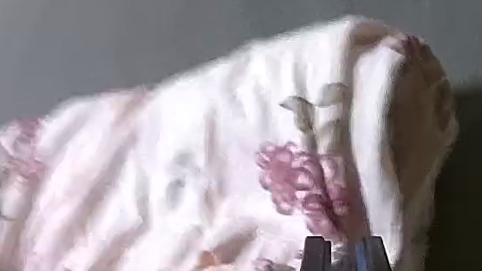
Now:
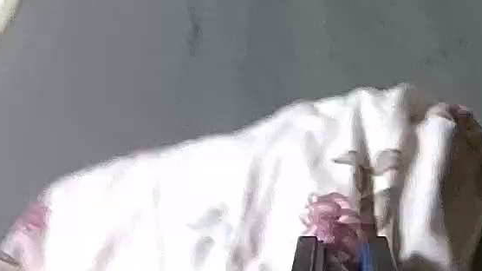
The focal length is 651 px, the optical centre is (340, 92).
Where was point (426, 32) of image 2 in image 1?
out of view
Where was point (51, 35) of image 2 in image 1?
out of view
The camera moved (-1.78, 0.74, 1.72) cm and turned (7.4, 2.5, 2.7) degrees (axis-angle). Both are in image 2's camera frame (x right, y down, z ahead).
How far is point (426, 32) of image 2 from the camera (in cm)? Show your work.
In image 1: out of view, so can't triangulate
Depth ≈ 29.0 cm
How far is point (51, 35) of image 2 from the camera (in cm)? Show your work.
In image 1: out of view, so can't triangulate
Depth ≈ 56.1 cm
